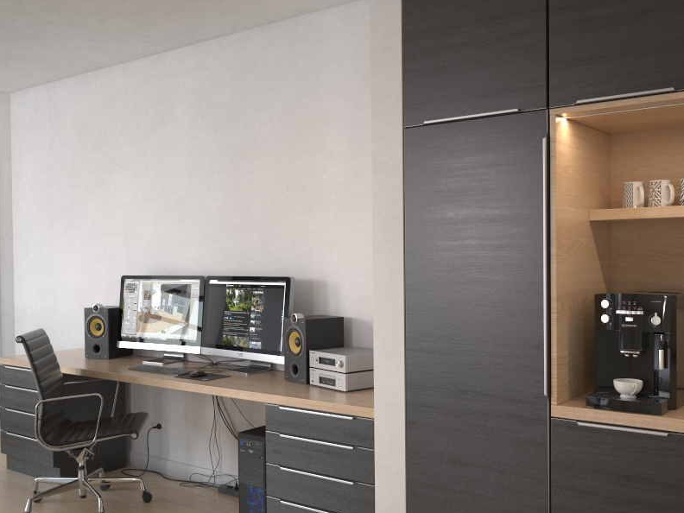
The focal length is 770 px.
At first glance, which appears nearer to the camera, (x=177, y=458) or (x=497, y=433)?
(x=497, y=433)

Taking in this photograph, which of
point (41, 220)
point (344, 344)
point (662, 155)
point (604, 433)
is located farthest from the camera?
point (41, 220)

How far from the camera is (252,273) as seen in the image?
14.5ft

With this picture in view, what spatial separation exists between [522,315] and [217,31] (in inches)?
104

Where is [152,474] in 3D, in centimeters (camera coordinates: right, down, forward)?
(-122, 140, 487)

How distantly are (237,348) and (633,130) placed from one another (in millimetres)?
2337

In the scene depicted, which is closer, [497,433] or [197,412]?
[497,433]

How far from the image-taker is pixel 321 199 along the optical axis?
4108mm

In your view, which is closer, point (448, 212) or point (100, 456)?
point (448, 212)

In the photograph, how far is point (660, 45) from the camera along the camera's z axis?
2512 mm

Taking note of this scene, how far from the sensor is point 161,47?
15.6ft

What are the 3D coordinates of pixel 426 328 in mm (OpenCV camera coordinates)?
(333, 286, 3034)

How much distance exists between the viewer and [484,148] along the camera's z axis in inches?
114

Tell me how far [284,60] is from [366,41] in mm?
554

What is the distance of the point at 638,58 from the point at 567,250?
0.69 meters

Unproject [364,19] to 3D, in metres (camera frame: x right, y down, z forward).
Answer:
(0.11, -1.21, 3.94)

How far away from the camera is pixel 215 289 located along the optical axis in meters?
4.44

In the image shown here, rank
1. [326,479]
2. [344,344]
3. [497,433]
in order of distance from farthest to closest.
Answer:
[344,344]
[326,479]
[497,433]

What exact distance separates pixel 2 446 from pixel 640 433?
4.10 metres

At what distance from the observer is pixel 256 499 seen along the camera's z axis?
3643 mm

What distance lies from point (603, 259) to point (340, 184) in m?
1.45

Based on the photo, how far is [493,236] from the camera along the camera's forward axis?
113 inches

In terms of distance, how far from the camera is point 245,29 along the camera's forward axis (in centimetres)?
443
